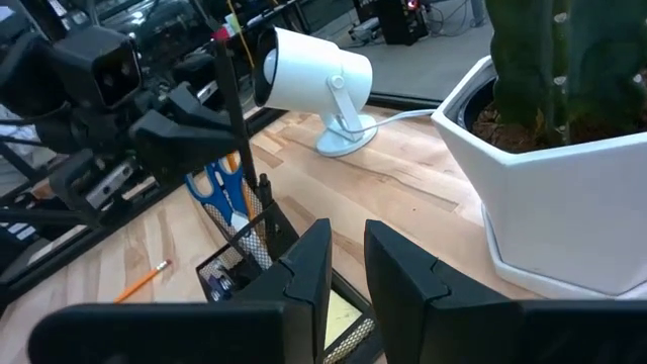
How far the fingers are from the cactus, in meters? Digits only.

0.130

